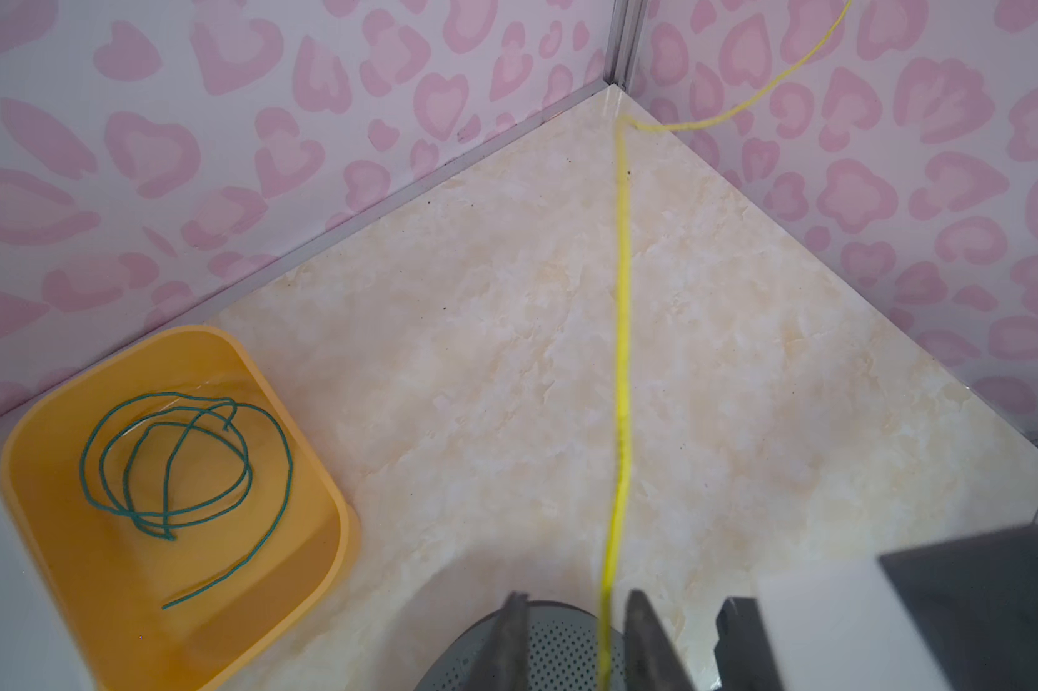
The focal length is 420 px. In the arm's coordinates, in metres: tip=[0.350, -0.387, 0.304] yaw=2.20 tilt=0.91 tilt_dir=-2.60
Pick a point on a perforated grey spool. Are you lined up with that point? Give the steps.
Perforated grey spool: at (562, 638)
Where the gripper would land if lowered straight down: (530, 596)
Error right in the image ≈ 0.021 m
Error up in the image ≈ -0.024 m
Image right, in the arm's axes = (cos(yaw), sin(yaw)) = (cos(2.20), sin(2.20)) = (-0.589, 0.808)
Image up, in the arm's axes = (-sin(yaw), cos(yaw)) = (-0.808, -0.589)
Move = error right × image right + error up × image up = 0.021 × (-0.589, 0.808) + (-0.024) × (-0.808, -0.589) = (0.007, 0.031) m
Target = tip + move = (0.350, -0.387) + (0.007, 0.031) = (0.357, -0.356) m
Distance to move = √(0.007² + 0.031²) = 0.032 m
Lined up (within 0.02 m)? 0.032 ≥ 0.02, so no
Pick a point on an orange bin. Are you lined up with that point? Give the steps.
Orange bin: at (162, 657)
Where the gripper would land if lowered straight down: (530, 596)
Error right in the image ≈ -0.257 m
Error up in the image ≈ -0.035 m
Image right, in the arm's axes = (cos(yaw), sin(yaw)) = (cos(2.20), sin(2.20)) = (-0.589, 0.808)
Image up, in the arm's axes = (-sin(yaw), cos(yaw)) = (-0.808, -0.589)
Move = error right × image right + error up × image up = -0.257 × (-0.589, 0.808) + (-0.035) × (-0.808, -0.589) = (0.180, -0.187) m
Target = tip + move = (0.350, -0.387) + (0.180, -0.187) = (0.530, -0.574) m
Distance to move = √(0.180² + (-0.187)²) = 0.260 m
Lined up (within 0.02 m)? 0.260 ≥ 0.02, so no
